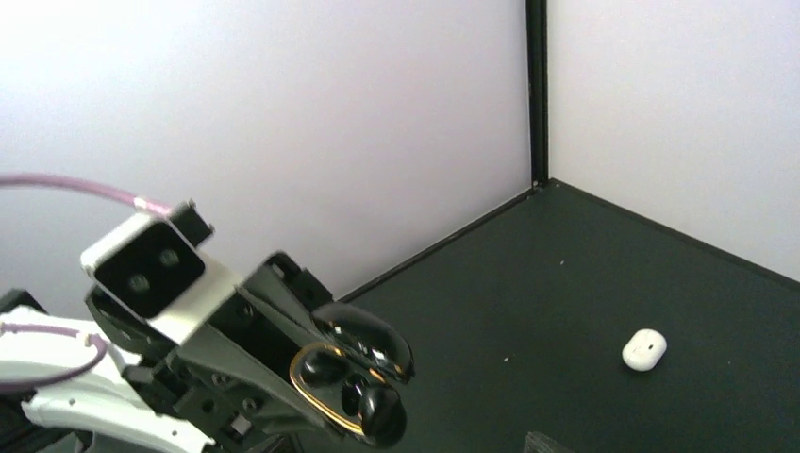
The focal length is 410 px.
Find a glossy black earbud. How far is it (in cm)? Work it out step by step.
Pixel: (324, 367)
Edge pixels: (300, 371), (347, 363)
Size in the image = √((347 − 300)² + (371 − 363)²) = 48 px
True size ≈ 2.1 cm
Depth = focal length × true size ÷ size in the image = 410 × 2.1 ÷ 48 = 17.9 cm
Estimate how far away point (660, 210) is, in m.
0.751
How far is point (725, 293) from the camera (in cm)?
60.6
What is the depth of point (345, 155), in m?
0.728
